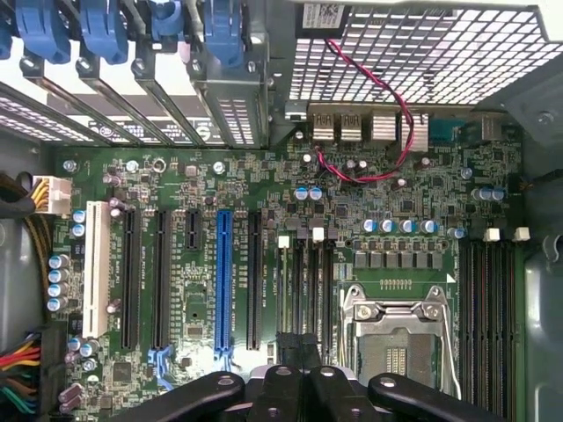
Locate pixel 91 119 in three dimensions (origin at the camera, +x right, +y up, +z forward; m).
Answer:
(-0.099, 0.050, 0.179)

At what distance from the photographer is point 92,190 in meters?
0.23

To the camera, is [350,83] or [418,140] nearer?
[350,83]

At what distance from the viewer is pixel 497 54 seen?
0.14 m

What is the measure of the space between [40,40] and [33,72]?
1.8 centimetres

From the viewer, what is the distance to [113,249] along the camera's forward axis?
231 millimetres

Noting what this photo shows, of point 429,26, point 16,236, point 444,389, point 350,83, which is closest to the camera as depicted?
point 429,26

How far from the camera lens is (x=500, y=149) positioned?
0.24 m

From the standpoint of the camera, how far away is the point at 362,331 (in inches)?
8.93

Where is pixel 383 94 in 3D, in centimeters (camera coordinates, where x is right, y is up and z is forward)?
(5.7, 6.7, 19.3)

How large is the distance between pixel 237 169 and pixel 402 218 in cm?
11.8

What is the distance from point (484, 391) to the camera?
232mm

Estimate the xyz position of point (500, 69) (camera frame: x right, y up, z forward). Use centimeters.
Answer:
(10.2, 6.7, 15.9)

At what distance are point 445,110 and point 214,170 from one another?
152 mm

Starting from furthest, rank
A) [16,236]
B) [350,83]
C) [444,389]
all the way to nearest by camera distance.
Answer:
[444,389], [16,236], [350,83]

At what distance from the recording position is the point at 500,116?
218 millimetres

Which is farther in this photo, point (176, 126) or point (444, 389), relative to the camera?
point (444, 389)

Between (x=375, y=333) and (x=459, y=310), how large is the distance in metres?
0.06

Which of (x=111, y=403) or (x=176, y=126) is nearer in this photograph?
(x=176, y=126)

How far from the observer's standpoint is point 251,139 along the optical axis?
21.2 cm

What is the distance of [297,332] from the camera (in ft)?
0.76

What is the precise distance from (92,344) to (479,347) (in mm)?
259

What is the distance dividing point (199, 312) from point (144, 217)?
7.4cm
